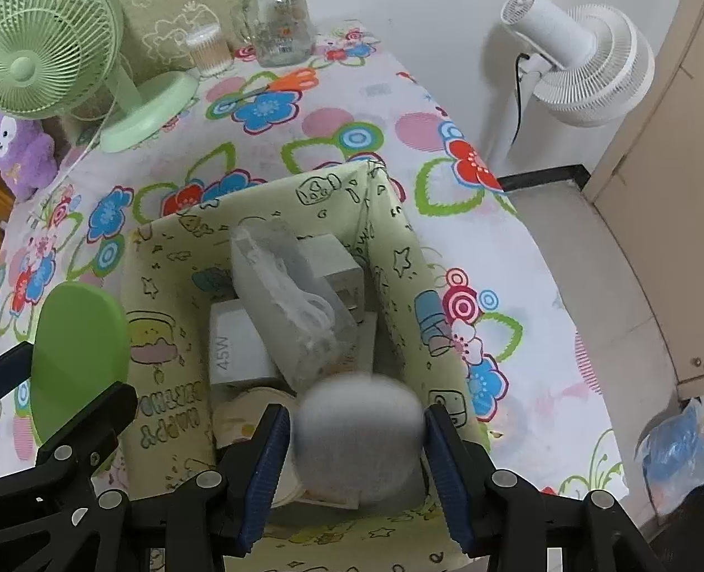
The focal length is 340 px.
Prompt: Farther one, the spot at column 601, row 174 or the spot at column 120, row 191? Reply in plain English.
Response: Between the spot at column 601, row 174 and the spot at column 120, row 191, the object deeper in the scene is the spot at column 601, row 174.

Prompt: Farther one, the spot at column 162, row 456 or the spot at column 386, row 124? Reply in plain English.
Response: Between the spot at column 162, row 456 and the spot at column 386, row 124, the object deeper in the scene is the spot at column 386, row 124.

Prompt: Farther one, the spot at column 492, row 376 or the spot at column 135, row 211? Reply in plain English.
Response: Between the spot at column 492, row 376 and the spot at column 135, row 211, the object deeper in the scene is the spot at column 135, row 211.

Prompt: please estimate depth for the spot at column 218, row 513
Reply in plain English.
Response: The depth of the spot at column 218, row 513 is 2.4 inches.

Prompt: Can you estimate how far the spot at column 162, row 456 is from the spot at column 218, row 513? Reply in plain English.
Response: The segment joining the spot at column 218, row 513 and the spot at column 162, row 456 has a length of 4.2 inches.

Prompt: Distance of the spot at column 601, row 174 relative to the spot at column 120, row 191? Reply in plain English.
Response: The distance of the spot at column 120, row 191 from the spot at column 601, row 174 is about 54.2 inches.

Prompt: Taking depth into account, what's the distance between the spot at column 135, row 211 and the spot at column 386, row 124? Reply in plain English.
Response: The distance from the spot at column 135, row 211 to the spot at column 386, row 124 is 11.1 inches.

